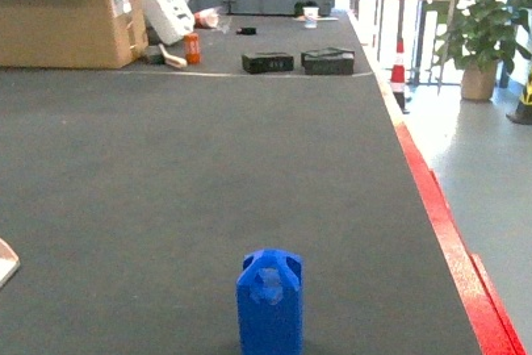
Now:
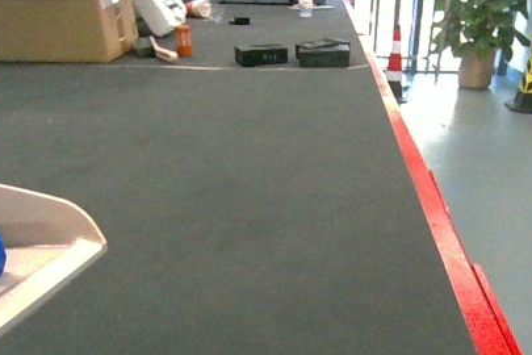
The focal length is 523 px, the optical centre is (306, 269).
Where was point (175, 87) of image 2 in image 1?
[184, 92]
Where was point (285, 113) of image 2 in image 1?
[291, 116]
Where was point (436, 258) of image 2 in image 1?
[436, 248]
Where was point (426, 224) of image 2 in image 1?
[427, 218]
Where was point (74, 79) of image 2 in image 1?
[86, 84]
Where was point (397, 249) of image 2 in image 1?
[399, 239]
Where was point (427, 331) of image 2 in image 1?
[427, 312]
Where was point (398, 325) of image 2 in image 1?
[400, 306]
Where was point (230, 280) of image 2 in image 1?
[240, 266]
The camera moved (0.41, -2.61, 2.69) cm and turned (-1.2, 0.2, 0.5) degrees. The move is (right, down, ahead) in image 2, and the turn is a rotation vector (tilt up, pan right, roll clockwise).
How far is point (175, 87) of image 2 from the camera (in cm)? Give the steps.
Same point in image 1: (184, 92)
Lens distortion: small
Corrected for the turn = (184, 92) rotated by (1.2, -0.2, -0.5) degrees = (180, 81)
Parallax in y = 81 - 87 = -6 px, too small to triangulate
Depth: about 122.9 cm
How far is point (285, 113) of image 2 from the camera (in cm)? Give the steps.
Same point in image 1: (291, 116)
Lens distortion: small
Corrected for the turn = (291, 116) rotated by (1.2, -0.2, -0.5) degrees = (288, 104)
Parallax in y = 104 - 113 = -9 px, too small to triangulate
Depth: about 105.2 cm
